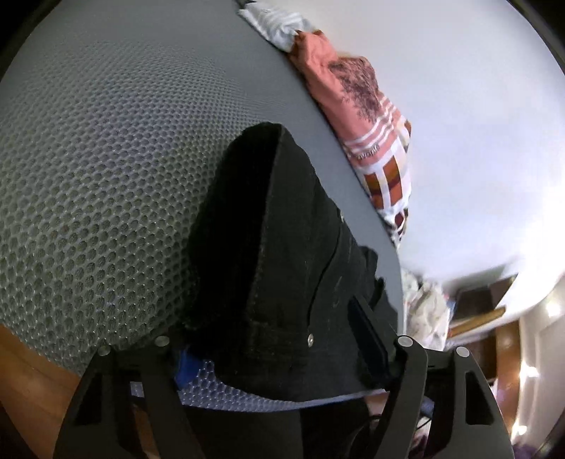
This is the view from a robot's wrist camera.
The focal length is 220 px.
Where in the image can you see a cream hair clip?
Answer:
I can't tell, because I don't see any cream hair clip.
Find the pants. Give the pixel, then the depth in millimetres.
Answer:
(x=290, y=254), 105 millimetres
Give the pixel coordinates of the pink patterned cloth.
Answer:
(x=357, y=102)
